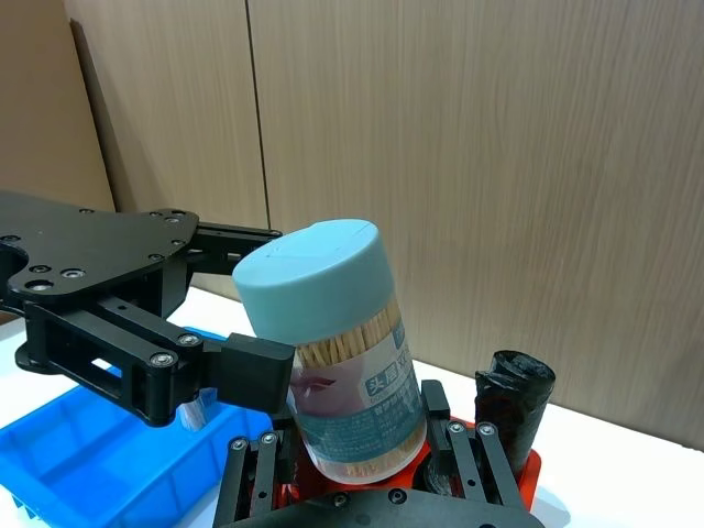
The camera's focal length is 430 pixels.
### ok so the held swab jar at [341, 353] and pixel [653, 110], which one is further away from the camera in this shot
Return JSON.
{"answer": "pixel [653, 110]"}

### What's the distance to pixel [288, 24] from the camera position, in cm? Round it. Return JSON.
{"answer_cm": 54}

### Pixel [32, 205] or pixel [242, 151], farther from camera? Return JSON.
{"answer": "pixel [242, 151]"}

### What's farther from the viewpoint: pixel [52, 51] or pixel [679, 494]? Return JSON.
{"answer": "pixel [52, 51]"}

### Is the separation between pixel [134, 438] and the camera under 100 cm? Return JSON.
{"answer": true}

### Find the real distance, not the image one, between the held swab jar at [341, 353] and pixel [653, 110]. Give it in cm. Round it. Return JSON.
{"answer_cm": 41}

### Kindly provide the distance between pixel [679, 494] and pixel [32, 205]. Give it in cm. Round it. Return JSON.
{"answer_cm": 56}

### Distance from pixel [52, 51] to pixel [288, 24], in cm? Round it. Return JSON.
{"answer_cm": 48}

